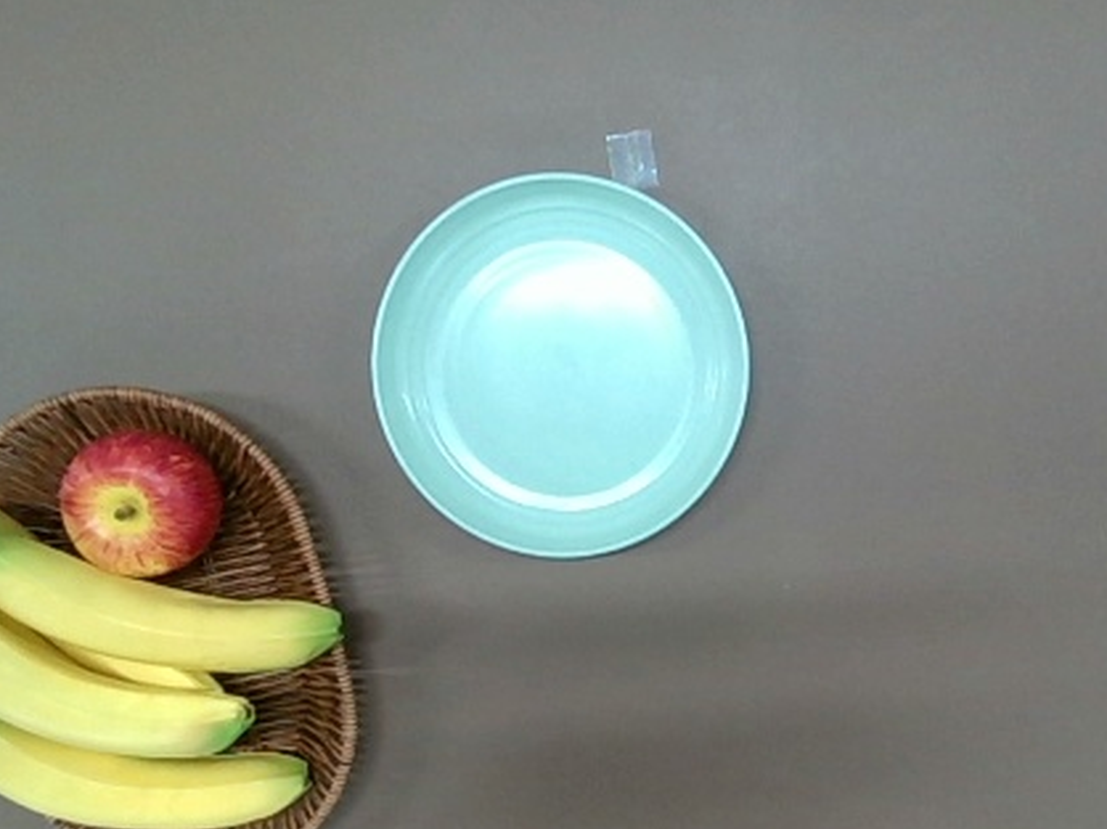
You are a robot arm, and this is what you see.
[request] Which of the mint-green plate at [557, 342] or the red apple would need the larger backdrop to be photographed in full?
[reply] the mint-green plate
[request] Claim one: the mint-green plate at [557, 342] is longer than the red apple. Claim two: the mint-green plate at [557, 342] is shorter than the red apple. Which one can be accepted, claim two or claim one?
[reply] claim one
